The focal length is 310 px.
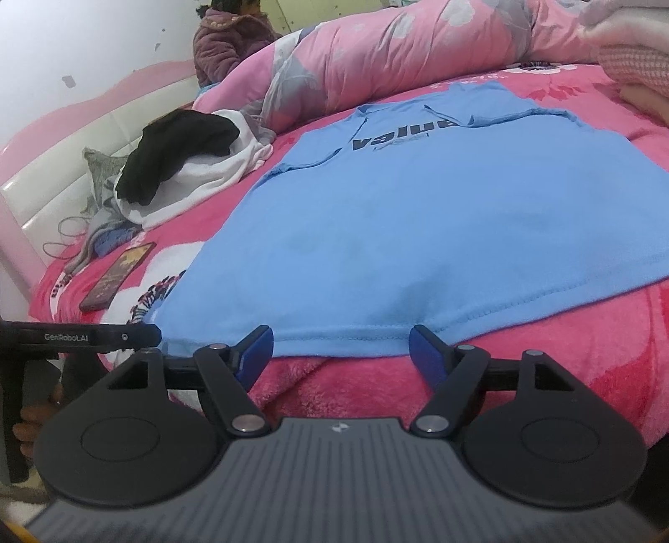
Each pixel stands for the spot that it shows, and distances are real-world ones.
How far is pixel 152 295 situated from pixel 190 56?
1899 millimetres

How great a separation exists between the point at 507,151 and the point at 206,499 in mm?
338

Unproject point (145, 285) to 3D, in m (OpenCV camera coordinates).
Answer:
(-0.237, 0.031, 0.327)

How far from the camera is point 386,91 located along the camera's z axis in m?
0.694

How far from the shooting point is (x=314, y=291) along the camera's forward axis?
20.2cm

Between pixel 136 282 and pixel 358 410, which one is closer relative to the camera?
pixel 358 410

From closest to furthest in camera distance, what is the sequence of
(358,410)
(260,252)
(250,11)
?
(358,410), (260,252), (250,11)

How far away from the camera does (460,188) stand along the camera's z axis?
240 mm

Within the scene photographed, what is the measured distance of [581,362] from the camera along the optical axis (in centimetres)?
10.4

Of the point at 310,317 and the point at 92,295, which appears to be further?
the point at 92,295

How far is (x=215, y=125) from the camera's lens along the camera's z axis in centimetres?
59.3

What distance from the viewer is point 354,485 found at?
1.64 inches

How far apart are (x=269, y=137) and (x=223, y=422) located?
30.57 inches

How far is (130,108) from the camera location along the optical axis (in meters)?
1.137

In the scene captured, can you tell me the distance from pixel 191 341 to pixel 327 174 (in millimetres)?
265

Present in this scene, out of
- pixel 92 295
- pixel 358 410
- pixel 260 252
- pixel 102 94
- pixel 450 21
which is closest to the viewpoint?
pixel 358 410

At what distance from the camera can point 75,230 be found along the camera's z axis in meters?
0.881

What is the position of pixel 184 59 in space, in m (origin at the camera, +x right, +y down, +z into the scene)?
(-0.947, -1.230, 1.436)

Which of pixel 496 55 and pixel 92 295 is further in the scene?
pixel 496 55

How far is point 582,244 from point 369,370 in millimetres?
141

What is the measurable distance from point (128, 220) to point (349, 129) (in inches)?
20.64

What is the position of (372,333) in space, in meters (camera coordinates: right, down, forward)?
(0.017, 0.038, 0.160)

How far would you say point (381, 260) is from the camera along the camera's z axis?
0.201m
